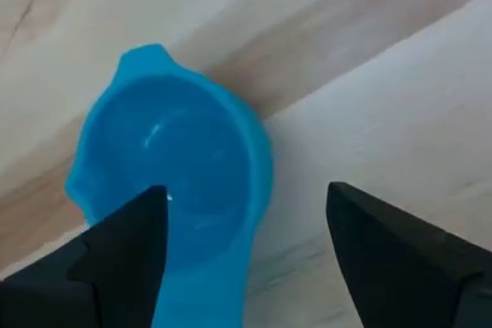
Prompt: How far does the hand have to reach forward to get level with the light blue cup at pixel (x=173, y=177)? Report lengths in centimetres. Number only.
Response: 4.6

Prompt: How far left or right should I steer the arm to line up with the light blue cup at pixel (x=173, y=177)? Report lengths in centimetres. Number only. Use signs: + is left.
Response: +2.4

